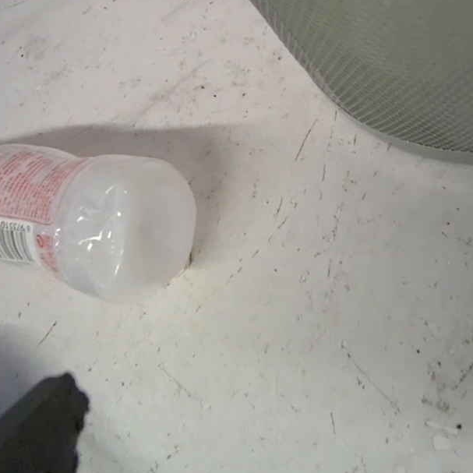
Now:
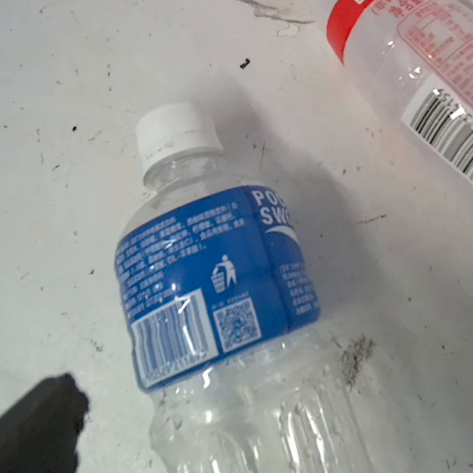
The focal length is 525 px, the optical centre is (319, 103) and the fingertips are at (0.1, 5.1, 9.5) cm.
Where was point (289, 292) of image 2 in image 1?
out of view
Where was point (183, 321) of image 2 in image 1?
out of view
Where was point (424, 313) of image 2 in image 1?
[101, 369]
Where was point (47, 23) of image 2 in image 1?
out of view
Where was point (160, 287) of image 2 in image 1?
out of view
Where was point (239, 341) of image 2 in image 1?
out of view
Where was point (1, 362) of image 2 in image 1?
out of view
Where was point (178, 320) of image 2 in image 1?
out of view
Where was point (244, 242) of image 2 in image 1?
out of view
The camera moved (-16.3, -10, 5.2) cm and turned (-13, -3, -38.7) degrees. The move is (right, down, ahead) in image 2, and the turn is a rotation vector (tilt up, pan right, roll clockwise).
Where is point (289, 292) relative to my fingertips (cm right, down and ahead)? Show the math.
Same point in image 1: out of view, so can't triangulate
Depth ≈ 16.7 cm
Right of the camera ≈ -1.0 cm
Down from the camera ≈ 5.6 cm
Offset = (right, down, depth) − fingertips = (-1.0, 5.6, 16.7) − (0.1, 5.1, 9.5) = (-1.1, 0.5, 7.2) cm
If I closed now, would that point be between the fingertips? no
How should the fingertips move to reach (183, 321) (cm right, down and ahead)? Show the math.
Same point in image 1: out of view, so can't triangulate
Depth ≈ 15.5 cm
Right of the camera ≈ -4.0 cm
Down from the camera ≈ 6.0 cm
Offset = (right, down, depth) − fingertips = (-4.0, 6.0, 15.5) − (0.1, 5.1, 9.5) = (-4.1, 0.9, 6.0) cm
If I closed now, would that point be between the fingertips? no
